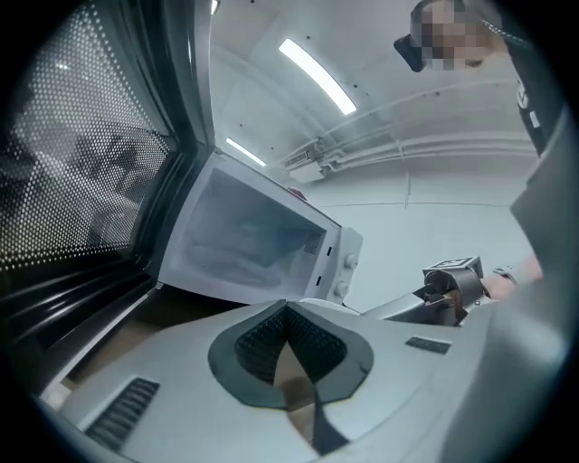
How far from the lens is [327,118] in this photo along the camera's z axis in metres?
2.07

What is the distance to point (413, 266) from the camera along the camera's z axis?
4.350 ft

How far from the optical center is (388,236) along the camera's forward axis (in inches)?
67.20

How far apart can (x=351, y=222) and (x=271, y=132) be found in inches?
110.60

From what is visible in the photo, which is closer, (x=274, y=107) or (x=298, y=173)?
(x=274, y=107)

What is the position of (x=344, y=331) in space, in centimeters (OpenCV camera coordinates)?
(2.8, 5.1, 5.8)

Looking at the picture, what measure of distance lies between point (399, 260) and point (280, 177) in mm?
3978

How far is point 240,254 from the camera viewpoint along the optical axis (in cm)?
48.3

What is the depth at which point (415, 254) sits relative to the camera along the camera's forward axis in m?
1.36

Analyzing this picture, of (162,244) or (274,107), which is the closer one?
(162,244)

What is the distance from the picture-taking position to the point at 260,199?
0.879 feet

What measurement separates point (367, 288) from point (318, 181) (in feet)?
8.82

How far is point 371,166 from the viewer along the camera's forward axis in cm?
233.3

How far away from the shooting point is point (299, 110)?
6.914ft

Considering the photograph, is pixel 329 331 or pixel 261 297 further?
pixel 261 297

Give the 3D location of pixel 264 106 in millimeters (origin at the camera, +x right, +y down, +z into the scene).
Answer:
(-527, -2636, 2220)

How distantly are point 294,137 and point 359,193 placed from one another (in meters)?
1.97

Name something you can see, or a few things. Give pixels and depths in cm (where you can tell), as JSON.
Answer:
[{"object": "door", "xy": [82, 182]}, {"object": "microwave", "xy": [262, 237], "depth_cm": 51.2}]
